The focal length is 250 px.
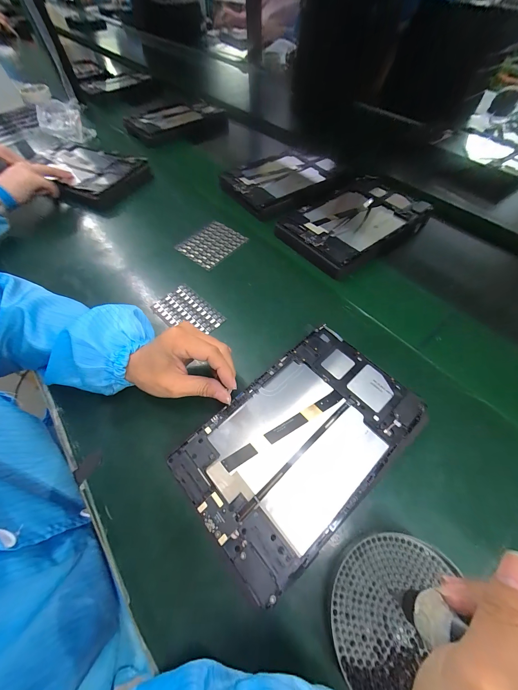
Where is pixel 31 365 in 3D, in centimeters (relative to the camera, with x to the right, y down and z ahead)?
(-27.4, 2.4, 30.5)

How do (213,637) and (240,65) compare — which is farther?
(240,65)

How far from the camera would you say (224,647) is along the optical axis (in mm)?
198

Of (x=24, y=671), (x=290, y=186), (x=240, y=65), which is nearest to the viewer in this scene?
(x=24, y=671)

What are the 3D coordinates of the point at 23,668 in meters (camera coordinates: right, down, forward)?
(-0.170, 0.233, 0.183)

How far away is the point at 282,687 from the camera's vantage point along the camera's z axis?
0.146m

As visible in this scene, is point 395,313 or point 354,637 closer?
point 354,637

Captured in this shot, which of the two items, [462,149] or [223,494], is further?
[462,149]

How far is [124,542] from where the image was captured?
0.231 meters

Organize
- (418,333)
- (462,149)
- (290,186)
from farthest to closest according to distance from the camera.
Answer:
(462,149)
(290,186)
(418,333)

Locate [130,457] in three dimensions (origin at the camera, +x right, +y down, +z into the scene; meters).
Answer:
(-0.137, 0.120, 0.269)

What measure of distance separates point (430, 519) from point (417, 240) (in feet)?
1.408

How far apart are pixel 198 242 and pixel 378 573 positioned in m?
0.475

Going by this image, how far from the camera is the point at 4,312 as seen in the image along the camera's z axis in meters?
0.260

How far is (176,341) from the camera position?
0.229m

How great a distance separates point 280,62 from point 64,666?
1.645 m

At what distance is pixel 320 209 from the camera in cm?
45.1

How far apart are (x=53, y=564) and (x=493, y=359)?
50.7 centimetres

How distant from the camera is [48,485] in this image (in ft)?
0.842

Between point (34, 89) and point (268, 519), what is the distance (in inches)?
56.16

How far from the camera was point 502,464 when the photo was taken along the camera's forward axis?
9.96 inches

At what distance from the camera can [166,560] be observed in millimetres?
226

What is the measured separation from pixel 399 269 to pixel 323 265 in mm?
125
